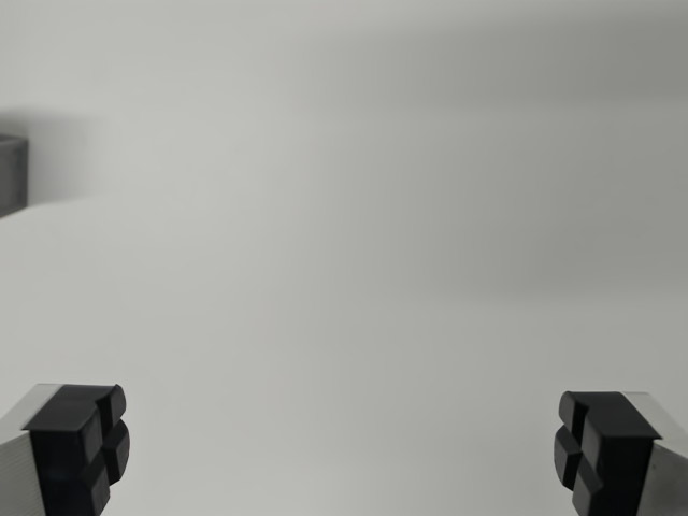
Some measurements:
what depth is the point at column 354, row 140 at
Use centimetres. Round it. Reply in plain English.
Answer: I'd estimate 40 cm.
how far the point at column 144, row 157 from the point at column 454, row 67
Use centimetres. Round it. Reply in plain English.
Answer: It's about 23 cm.
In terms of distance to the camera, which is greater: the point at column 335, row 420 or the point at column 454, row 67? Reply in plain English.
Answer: That would be the point at column 335, row 420.
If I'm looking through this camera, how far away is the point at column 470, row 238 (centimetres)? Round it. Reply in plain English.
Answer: It's about 42 cm away.
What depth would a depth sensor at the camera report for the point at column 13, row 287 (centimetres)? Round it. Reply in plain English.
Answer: Depth: 44 cm.
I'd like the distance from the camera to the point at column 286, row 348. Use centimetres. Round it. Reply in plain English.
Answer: That's 45 cm.
